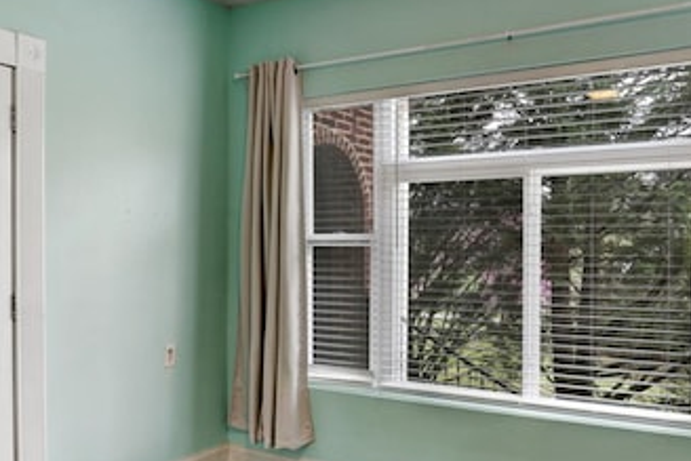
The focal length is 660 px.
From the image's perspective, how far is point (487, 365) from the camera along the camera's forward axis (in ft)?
10.6

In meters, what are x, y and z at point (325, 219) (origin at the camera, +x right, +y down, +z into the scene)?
(-0.12, -0.05, 3.70)

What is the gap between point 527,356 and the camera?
312 centimetres

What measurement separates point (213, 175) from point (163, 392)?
1.26 metres

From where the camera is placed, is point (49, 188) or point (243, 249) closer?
point (49, 188)

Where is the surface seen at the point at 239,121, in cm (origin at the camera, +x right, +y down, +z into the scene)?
(-63, -64, 391)

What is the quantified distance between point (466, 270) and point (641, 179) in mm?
858

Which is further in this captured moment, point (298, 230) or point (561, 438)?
point (298, 230)

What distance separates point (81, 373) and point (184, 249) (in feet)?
2.97

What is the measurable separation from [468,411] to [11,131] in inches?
95.2

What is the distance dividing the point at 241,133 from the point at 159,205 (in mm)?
720

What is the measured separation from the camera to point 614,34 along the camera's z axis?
2.96m

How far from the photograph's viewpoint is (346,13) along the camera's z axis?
11.8 ft

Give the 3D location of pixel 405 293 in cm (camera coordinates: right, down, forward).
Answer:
(30, 33, 345)

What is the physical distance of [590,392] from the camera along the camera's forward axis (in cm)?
301

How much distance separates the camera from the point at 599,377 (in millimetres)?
2994

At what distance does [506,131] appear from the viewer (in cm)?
321

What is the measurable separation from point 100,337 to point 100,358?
0.10m

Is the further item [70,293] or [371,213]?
[371,213]

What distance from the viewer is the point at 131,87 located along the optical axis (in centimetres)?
330

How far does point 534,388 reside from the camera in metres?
3.12
